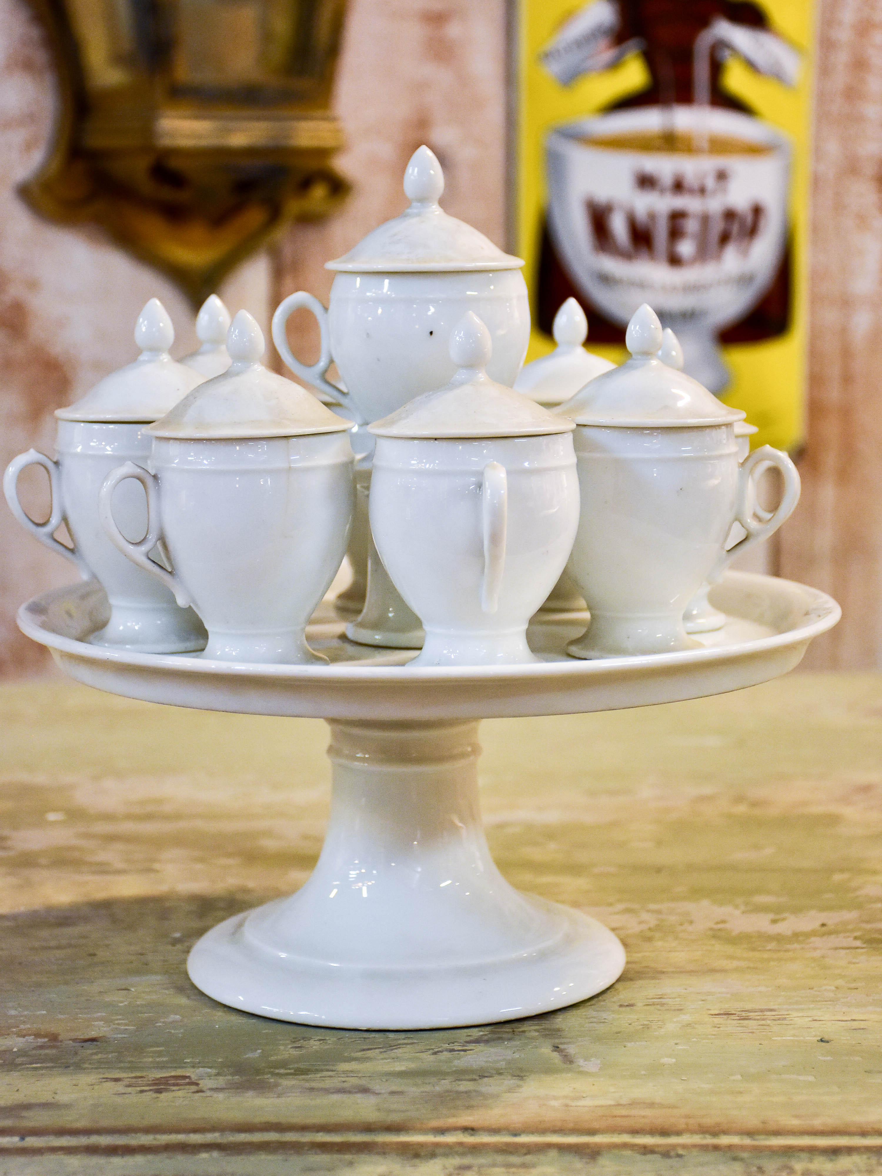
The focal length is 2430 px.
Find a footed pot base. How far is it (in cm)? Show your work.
Pixel: (631, 636)
Edge pixels: (571, 641), (696, 641)
Span in pixels = 696 - 571 = 125 px
Physical span ≈ 3.8 cm
Depth = focal length · physical span / span in pixels = 2430 · 3.8 / 125 = 73.9 cm
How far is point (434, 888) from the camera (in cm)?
77.9
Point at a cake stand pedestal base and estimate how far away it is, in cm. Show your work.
Pixel: (406, 908)
Edge pixels: (194, 947), (611, 933)
Span in pixels = √((611 - 194)² + (947 - 933)²) = 417 px
Physical span ≈ 13.3 cm
Depth = focal length · physical span / span in pixels = 2430 · 13.3 / 417 = 77.5 cm
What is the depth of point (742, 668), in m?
0.717
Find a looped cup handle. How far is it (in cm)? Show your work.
Pixel: (493, 533)
Edge pixels: (491, 612), (495, 461)
Span in pixels = √((495 - 491)² + (612 - 461)²) = 151 px
Physical span ≈ 4.2 cm
Depth = focal length · physical span / span in pixels = 2430 · 4.2 / 151 = 67.6 cm
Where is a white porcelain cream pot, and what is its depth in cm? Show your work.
Pixel: (652, 497)
Edge pixels: (638, 654), (652, 311)
Span in pixels = √((652 - 638)² + (654 - 311)²) = 343 px
Physical span ≈ 10.3 cm
Depth = focal length · physical span / span in pixels = 2430 · 10.3 / 343 = 73.0 cm
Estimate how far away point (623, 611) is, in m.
0.735
